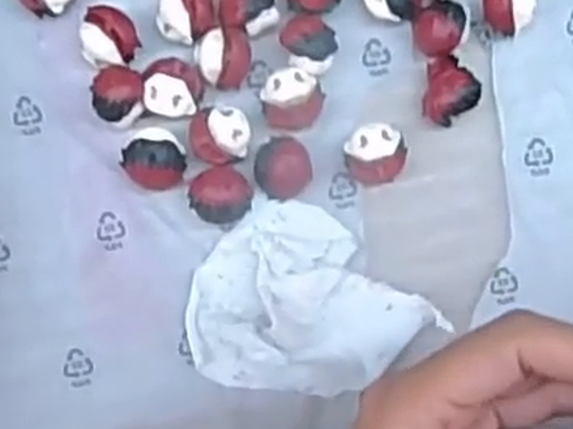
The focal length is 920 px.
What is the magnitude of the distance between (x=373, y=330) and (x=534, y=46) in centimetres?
11.2

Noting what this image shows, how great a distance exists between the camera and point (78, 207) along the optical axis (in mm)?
307

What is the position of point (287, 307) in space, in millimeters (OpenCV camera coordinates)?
(0, 31, 301)

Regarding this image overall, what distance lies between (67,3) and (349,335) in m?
0.14

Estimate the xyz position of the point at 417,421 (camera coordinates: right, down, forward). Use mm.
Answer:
(32, 52, 224)

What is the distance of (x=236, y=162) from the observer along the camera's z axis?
30.6 centimetres

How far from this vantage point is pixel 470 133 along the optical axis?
31.6cm

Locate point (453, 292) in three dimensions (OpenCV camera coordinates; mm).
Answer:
(56, 26, 307)

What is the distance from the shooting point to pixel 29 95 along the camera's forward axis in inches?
12.29

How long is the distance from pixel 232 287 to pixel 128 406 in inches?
2.09

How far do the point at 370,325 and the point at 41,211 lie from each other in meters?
0.12

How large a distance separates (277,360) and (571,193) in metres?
0.12

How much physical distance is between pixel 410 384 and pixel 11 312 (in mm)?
144

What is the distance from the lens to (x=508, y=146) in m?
0.31

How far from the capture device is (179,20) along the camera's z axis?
1.011 feet

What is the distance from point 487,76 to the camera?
0.32 meters

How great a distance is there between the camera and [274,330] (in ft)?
0.97

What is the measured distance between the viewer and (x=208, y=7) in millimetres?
306
